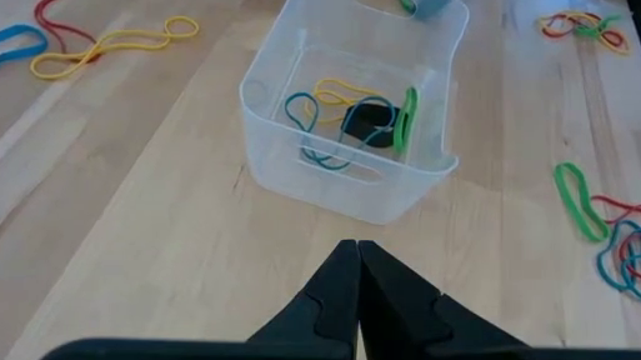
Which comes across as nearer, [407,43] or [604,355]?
[604,355]

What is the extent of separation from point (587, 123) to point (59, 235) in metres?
0.479

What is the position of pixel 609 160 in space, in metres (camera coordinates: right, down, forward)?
(0.276, -0.018, 0.394)

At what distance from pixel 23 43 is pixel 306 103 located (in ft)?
0.798

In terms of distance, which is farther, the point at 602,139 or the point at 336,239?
the point at 602,139

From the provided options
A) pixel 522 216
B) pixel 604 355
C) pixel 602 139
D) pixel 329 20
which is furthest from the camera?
pixel 602 139

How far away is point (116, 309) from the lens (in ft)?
0.764

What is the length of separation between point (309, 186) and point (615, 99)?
0.384 metres

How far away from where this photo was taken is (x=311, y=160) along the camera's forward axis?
25.6 centimetres

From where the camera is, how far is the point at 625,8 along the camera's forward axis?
0.581m

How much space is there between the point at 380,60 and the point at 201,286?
0.889ft

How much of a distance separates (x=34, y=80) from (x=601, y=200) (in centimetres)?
48.7

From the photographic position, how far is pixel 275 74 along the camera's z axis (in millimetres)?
339

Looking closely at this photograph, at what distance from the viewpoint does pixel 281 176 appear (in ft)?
0.926

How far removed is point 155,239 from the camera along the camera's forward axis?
26.1 cm

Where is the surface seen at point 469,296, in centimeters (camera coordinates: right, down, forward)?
(10.3, 8.1, 28.3)

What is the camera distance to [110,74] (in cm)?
33.1

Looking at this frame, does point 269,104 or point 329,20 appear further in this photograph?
point 329,20

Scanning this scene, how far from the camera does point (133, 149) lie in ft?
0.970

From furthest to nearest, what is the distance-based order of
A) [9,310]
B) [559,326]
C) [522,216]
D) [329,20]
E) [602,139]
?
[602,139]
[329,20]
[522,216]
[559,326]
[9,310]

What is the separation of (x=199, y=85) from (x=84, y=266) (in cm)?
17.3

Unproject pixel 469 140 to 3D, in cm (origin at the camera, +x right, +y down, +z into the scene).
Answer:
(13.4, -3.5, 37.0)

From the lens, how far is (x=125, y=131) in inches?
11.93
